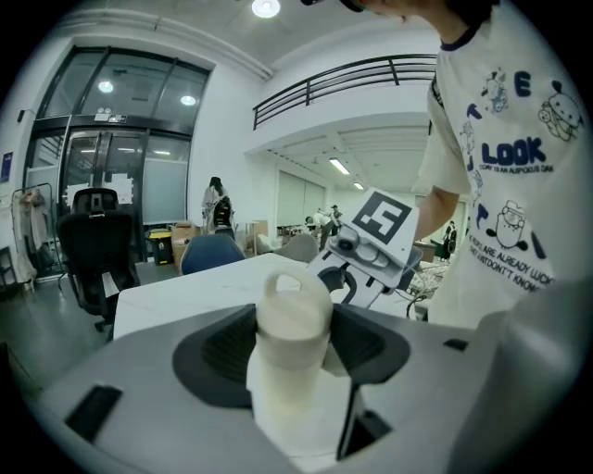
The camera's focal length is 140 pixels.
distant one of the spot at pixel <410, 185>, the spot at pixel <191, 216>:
spot at pixel <410, 185>
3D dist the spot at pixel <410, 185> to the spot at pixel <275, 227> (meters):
5.2
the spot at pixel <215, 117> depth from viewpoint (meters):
2.2
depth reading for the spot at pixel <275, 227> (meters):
4.0
